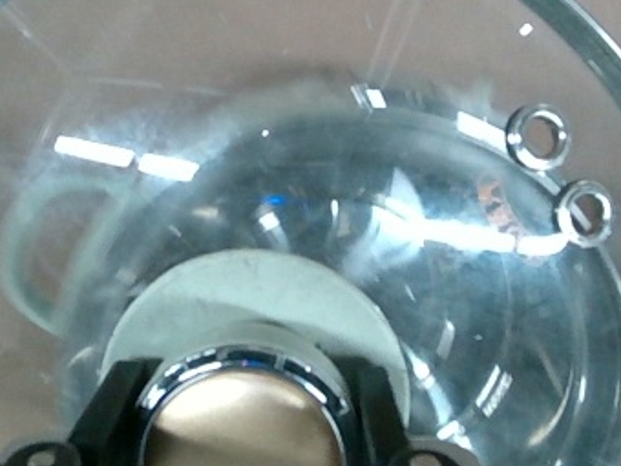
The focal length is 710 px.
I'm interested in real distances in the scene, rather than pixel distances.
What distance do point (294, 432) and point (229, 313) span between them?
3.3 cm

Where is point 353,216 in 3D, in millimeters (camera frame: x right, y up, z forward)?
(12, 5, 202)

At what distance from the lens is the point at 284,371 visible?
13.2cm

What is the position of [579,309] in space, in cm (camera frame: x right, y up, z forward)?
(7.8, -2.2, 20.9)

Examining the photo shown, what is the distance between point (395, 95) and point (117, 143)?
83 millimetres

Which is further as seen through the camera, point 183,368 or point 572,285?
point 572,285

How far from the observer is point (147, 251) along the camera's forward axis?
0.660ft

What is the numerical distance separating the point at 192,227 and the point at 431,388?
8.4 cm

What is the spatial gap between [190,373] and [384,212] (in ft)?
0.294

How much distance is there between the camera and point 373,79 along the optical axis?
0.303m

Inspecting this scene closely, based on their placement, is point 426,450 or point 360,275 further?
point 360,275

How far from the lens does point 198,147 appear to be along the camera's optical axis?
0.671ft

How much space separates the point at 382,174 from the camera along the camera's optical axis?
8.00 inches

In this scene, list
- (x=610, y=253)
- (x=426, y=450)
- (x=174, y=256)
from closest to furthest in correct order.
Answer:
(x=426, y=450), (x=174, y=256), (x=610, y=253)

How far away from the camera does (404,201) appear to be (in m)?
0.204

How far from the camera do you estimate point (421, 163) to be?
0.666ft

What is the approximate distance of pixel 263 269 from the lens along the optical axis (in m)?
0.155

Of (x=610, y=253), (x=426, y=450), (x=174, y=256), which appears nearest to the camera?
(x=426, y=450)

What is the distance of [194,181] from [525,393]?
0.376 ft

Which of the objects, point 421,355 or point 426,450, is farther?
point 421,355

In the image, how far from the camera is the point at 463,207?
20.5cm

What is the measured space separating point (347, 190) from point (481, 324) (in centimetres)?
5.5

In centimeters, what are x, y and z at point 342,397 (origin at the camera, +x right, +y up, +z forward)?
(0.6, -3.0, 13.5)
